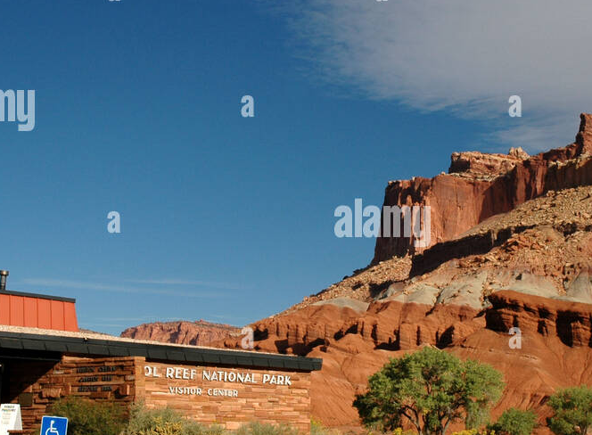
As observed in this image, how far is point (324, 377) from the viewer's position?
79.4 meters

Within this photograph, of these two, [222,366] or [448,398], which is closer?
[222,366]

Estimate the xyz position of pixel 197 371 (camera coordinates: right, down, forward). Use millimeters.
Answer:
(-3001, 4728, 28732)

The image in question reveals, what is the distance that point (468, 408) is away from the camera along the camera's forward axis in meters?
50.2

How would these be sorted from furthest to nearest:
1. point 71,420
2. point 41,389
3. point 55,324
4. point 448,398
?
point 448,398 > point 55,324 > point 41,389 > point 71,420

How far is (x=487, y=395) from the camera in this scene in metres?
50.8

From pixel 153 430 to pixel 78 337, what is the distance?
1207 centimetres

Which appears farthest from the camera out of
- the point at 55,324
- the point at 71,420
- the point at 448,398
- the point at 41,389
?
the point at 448,398

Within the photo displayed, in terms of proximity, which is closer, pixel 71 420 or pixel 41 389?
pixel 71 420

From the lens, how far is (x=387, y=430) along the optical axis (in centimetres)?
5115

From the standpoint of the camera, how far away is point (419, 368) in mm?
50450

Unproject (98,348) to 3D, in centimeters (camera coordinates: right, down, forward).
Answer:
(-597, 402, 2883)

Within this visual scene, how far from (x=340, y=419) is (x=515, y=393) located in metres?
15.0

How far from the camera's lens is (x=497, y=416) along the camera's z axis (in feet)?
229

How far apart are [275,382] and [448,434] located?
32056 millimetres

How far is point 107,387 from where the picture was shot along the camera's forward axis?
89.1 ft

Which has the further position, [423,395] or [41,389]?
[423,395]

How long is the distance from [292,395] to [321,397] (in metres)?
43.6

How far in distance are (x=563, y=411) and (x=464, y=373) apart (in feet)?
42.9

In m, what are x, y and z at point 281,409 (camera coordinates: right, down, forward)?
(-0.49, 6.47, 31.20)

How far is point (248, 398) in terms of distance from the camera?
30.2 m

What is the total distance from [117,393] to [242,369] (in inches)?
192

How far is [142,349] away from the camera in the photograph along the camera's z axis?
28.9 metres
